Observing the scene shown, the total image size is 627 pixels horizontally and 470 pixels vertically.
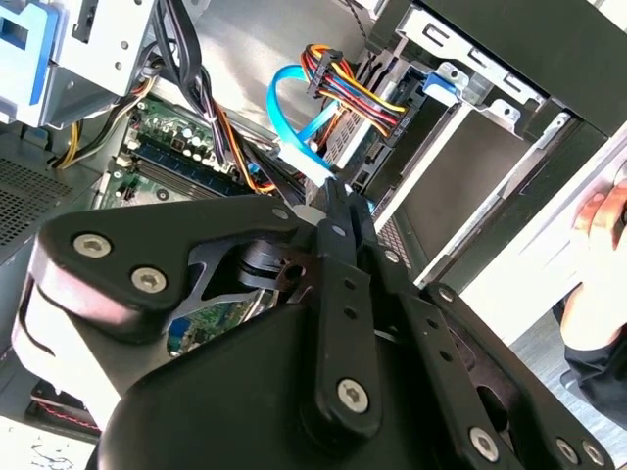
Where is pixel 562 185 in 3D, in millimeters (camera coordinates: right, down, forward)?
(133, -25, 204)

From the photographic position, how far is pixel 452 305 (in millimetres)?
115

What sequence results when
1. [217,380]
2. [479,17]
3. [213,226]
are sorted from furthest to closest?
[479,17]
[213,226]
[217,380]

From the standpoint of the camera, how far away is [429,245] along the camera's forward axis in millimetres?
290

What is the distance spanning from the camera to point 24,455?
12.54 inches

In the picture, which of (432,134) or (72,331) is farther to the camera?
(432,134)

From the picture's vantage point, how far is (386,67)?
9.32 inches

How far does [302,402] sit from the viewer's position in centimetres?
6.4

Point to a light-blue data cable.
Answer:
(275,110)

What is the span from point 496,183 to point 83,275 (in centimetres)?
23.4

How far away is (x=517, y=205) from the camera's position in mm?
209

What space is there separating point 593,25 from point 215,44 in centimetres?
26.6

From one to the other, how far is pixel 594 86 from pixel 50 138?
0.413 metres

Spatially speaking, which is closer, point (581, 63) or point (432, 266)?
point (581, 63)

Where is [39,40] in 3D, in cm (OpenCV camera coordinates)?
(-11.9, -8.4, 16.8)

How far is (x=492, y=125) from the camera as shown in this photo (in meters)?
0.272

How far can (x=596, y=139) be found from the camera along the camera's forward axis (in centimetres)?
19.2

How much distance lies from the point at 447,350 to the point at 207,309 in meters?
0.401
